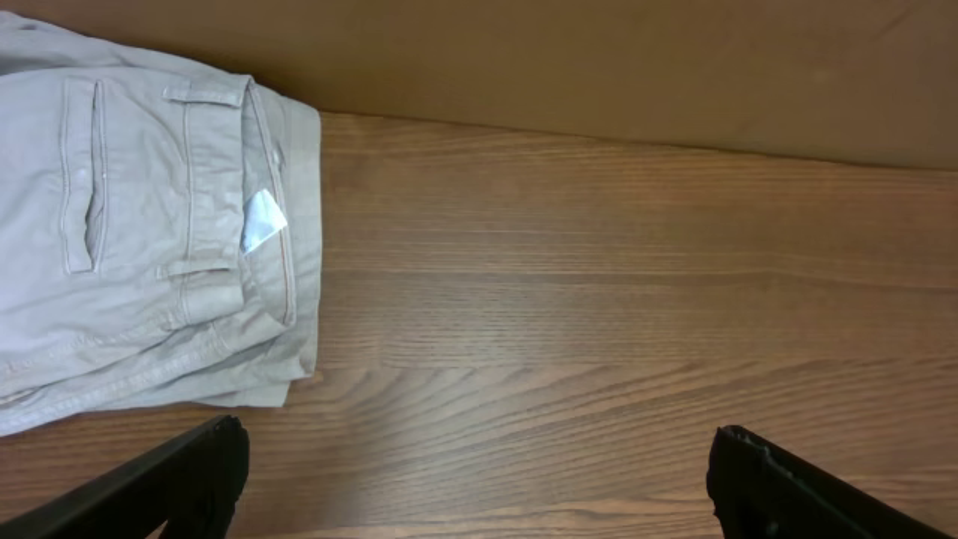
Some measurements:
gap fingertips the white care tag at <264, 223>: 0.351 m
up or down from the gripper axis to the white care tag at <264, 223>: down
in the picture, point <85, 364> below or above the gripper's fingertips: above
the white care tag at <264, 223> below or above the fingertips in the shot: above
